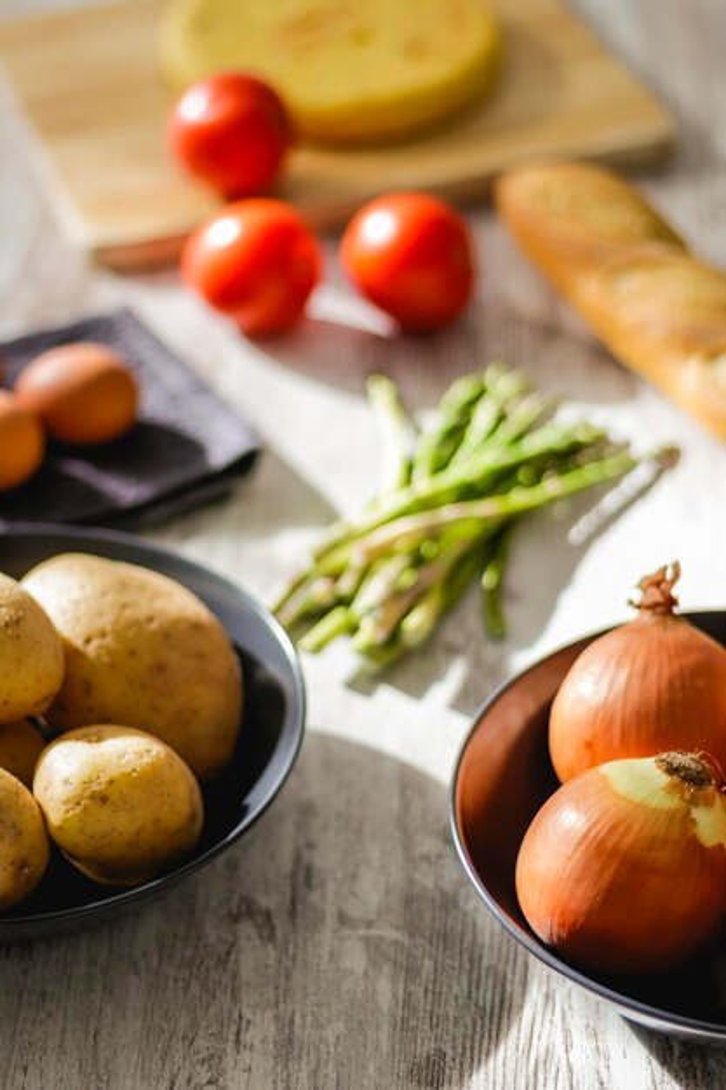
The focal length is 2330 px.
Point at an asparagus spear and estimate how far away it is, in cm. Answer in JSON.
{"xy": [446, 511], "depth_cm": 105.3}
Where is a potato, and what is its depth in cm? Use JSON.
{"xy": [141, 657], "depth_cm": 89.5}
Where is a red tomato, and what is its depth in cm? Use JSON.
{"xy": [255, 263], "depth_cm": 119.3}
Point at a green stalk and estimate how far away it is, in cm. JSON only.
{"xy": [465, 477], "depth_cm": 107.1}
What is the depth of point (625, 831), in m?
0.793
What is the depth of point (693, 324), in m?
1.123
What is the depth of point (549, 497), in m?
1.070
